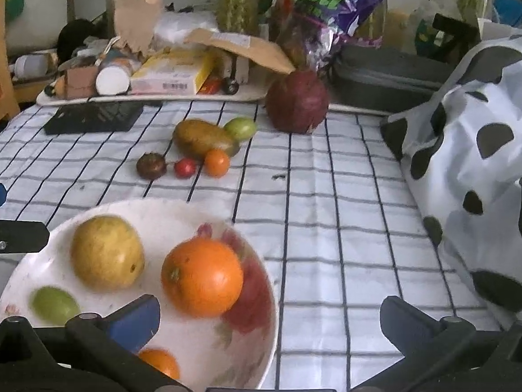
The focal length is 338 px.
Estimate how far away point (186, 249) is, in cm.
19.8
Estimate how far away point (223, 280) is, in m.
0.194
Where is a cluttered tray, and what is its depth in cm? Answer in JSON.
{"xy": [149, 84], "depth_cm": 45.7}
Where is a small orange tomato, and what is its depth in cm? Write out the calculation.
Pixel: (215, 163)
Edge pixels: (216, 148), (216, 177)
Size in the image = 177 − 148 = 29 px
True size ≈ 3.0 cm
Depth = focal length × true size / size in the image = 338 × 3.0 / 29 = 35.0 cm
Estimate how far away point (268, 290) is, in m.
0.208
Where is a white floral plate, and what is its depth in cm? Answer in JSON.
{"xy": [194, 219], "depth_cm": 25.9}
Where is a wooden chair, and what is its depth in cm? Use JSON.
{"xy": [2, 54], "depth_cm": 61.8}
